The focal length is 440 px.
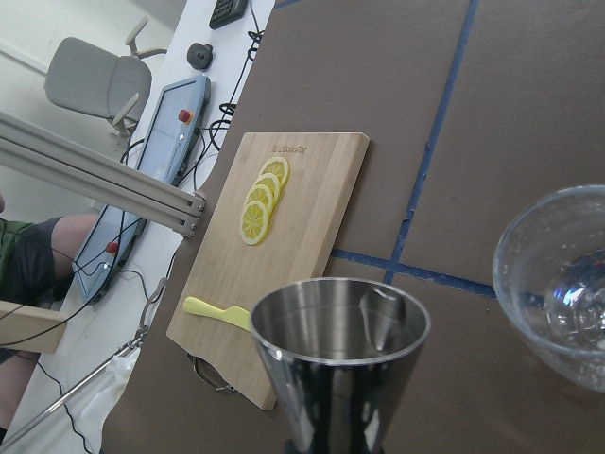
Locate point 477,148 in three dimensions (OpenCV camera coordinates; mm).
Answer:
(167, -77, 421)

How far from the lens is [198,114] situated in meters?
1.03

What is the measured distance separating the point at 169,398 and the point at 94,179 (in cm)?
31.9

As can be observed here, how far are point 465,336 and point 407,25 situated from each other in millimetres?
380

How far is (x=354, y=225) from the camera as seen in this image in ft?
1.62

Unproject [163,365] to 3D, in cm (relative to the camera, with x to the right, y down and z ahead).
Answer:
(-20.8, 20.2, 65.2)

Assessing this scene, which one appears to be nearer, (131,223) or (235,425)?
(235,425)

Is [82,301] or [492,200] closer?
[492,200]

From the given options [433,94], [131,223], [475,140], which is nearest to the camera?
[475,140]

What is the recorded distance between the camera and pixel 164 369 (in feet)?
2.13

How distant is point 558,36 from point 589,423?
329mm

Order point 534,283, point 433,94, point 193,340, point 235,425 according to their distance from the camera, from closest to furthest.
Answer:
1. point 534,283
2. point 433,94
3. point 235,425
4. point 193,340

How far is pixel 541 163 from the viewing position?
0.38 m

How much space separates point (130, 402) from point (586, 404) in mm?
611

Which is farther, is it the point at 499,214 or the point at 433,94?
the point at 433,94

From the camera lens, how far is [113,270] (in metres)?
1.08

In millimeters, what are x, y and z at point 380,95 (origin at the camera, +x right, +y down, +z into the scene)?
(94, -163, 533)

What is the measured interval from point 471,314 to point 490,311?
0.052ft

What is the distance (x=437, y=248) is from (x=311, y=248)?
0.15 meters

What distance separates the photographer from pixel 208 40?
1.19 metres

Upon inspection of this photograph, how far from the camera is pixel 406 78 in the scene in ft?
1.68

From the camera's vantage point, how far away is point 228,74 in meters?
1.04

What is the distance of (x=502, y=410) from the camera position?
335 mm
